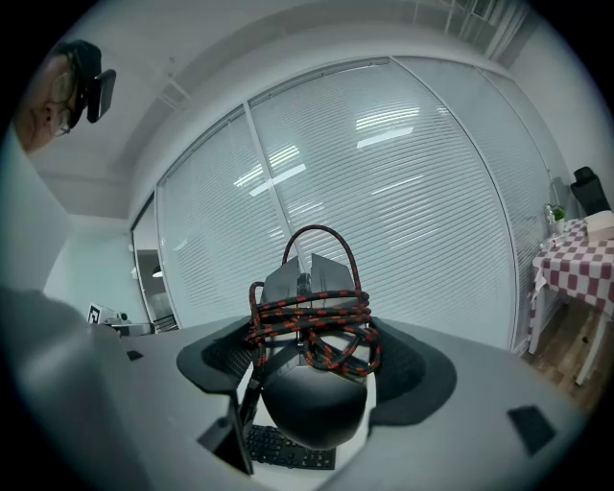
Is the spot at pixel x=303, y=200 less than 28 cm from the camera? Nope.
Looking at this photo, what's the depth of the spot at pixel x=374, y=242? 60.1 cm.
I want the depth gap: how far behind the spot at pixel x=366, y=177 is the spot at pixel x=269, y=130? 12.5 cm.
Q: distance between the spot at pixel x=374, y=242 and the spot at pixel x=366, y=177? 30.4 cm.
